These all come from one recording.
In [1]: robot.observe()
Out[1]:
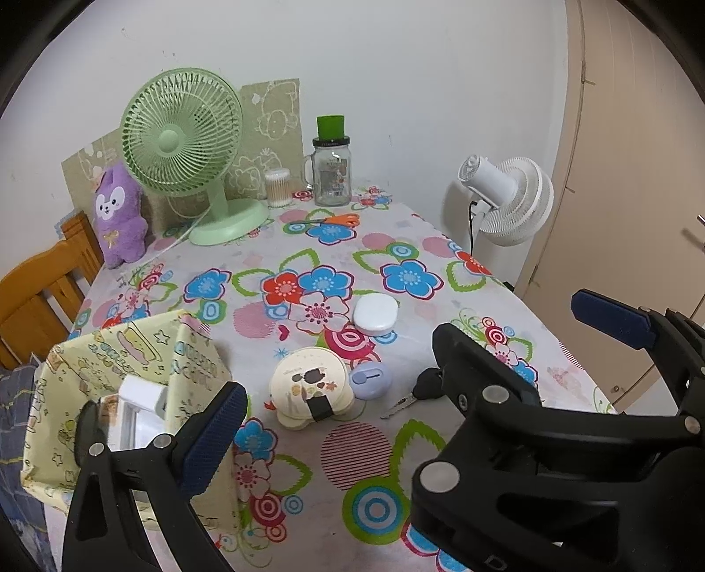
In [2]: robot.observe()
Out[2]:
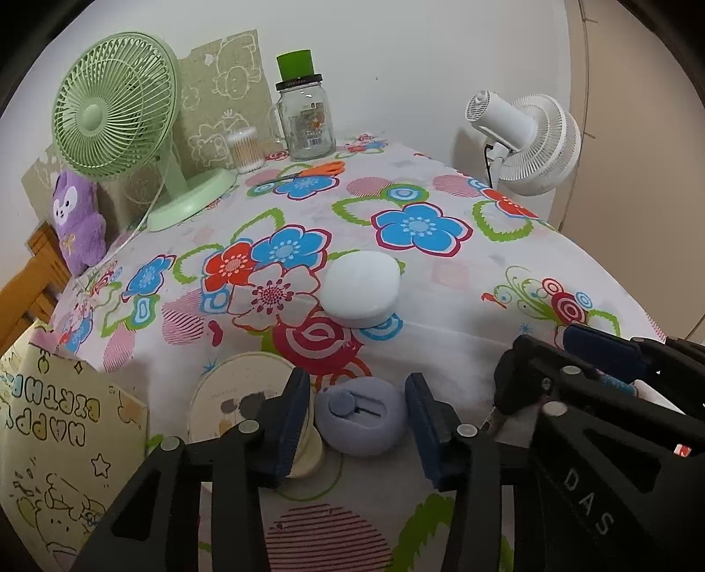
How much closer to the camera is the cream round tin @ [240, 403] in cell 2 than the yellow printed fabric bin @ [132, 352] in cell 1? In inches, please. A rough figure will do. 2
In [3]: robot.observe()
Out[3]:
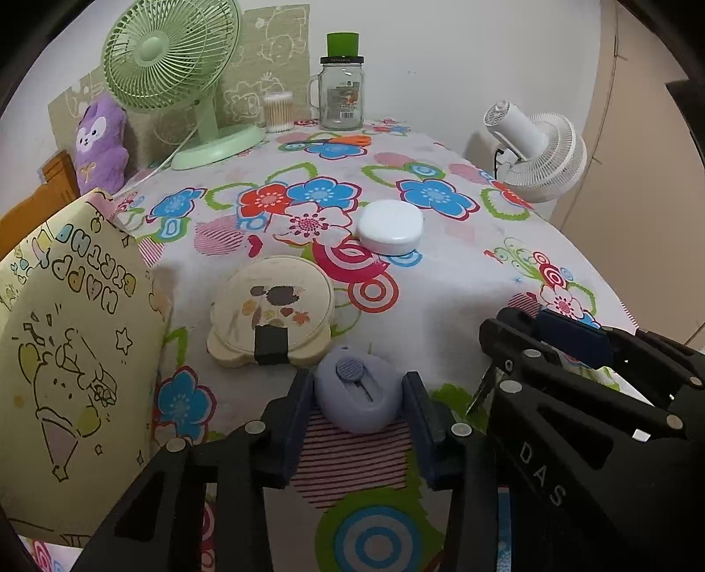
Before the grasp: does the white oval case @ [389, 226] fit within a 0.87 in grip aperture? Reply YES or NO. NO
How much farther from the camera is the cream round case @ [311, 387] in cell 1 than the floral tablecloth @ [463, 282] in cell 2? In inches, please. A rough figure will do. 2
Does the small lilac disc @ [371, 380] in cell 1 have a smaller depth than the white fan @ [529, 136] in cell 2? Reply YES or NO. YES
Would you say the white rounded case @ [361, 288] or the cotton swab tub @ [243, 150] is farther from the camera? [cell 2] cotton swab tub
